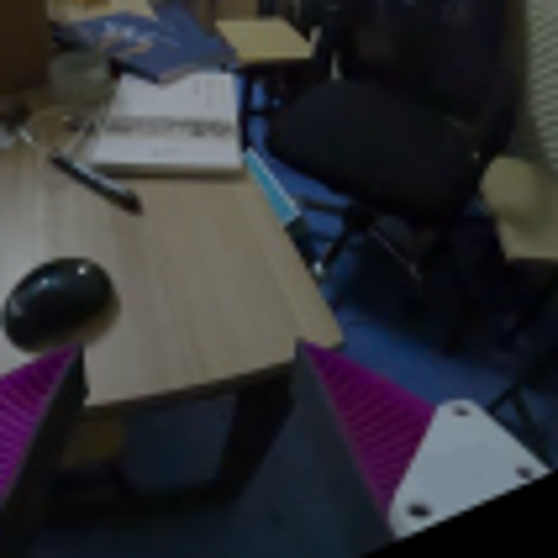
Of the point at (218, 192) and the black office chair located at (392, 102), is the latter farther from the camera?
yes
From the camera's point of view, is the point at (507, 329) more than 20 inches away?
yes
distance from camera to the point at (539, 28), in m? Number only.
1.059
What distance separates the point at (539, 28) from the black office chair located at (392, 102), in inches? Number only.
21.6
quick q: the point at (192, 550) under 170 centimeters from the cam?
yes
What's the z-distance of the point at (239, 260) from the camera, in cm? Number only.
44.6
